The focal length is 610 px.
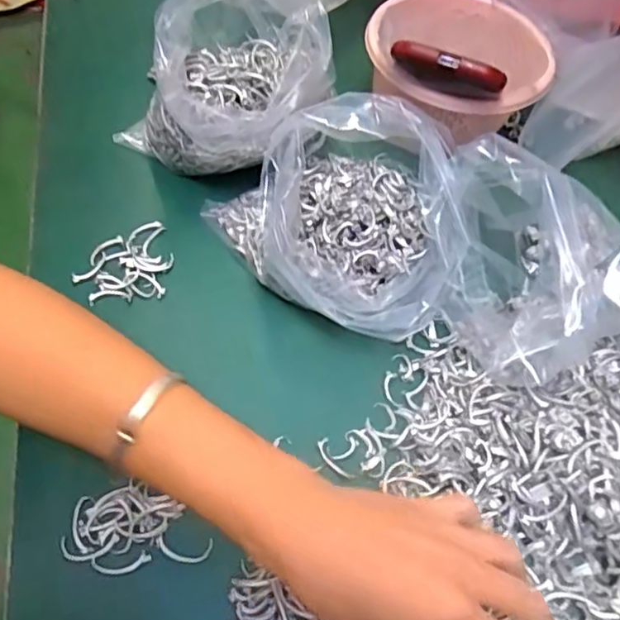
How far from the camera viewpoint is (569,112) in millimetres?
580

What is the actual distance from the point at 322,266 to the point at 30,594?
259 mm

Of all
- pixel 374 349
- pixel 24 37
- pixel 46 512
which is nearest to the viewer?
pixel 46 512

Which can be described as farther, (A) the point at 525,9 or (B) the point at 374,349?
(A) the point at 525,9

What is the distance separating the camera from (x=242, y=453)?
1.006 feet

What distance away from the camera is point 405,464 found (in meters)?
0.406

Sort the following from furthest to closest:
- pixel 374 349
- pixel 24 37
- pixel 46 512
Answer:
1. pixel 24 37
2. pixel 374 349
3. pixel 46 512

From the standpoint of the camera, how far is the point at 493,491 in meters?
0.394

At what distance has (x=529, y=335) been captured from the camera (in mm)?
382

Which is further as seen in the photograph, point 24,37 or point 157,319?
point 24,37

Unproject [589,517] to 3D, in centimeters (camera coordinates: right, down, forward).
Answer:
(15.4, 11.4, 38.3)

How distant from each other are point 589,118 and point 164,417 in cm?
49.1

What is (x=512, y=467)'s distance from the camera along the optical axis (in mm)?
398

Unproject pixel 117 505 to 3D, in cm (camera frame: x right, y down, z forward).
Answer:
(-11.4, 11.4, 36.4)

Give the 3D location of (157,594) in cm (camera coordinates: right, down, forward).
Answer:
(-8.6, 15.6, 35.2)

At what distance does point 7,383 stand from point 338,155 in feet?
0.953

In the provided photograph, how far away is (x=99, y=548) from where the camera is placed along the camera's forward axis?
1.164 ft

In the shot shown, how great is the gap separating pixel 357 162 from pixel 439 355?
15.5 centimetres

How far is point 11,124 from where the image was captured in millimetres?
1265

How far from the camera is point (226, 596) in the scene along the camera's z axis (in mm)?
355

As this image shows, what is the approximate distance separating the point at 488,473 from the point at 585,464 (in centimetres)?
5.3

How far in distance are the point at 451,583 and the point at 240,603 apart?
122 mm

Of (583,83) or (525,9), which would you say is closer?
(525,9)
